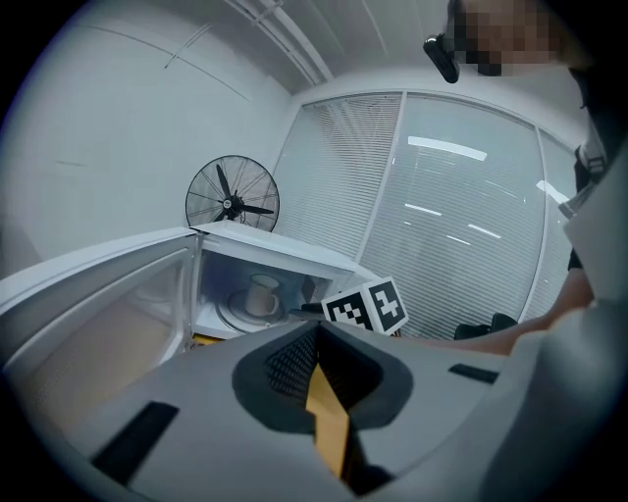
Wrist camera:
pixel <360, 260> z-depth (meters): 0.895
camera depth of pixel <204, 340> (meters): 0.258
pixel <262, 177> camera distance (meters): 1.045
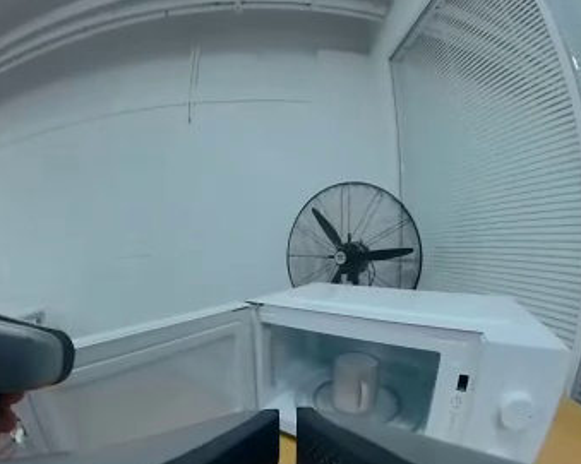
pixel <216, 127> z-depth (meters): 1.758
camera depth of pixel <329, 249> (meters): 1.400
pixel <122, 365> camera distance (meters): 0.230
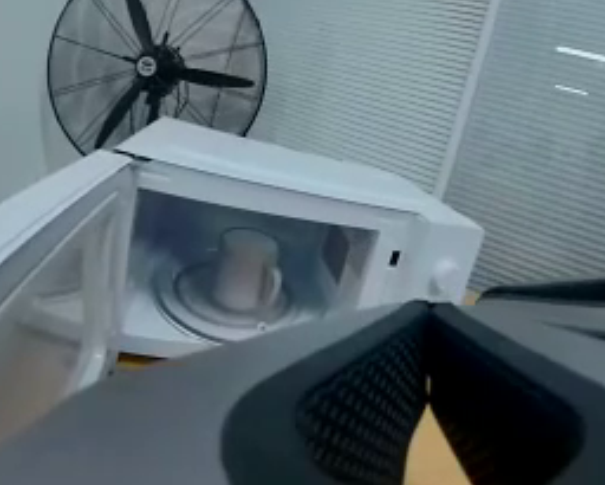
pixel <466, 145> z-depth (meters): 0.893
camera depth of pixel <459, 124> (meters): 0.891
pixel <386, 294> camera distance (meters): 0.484
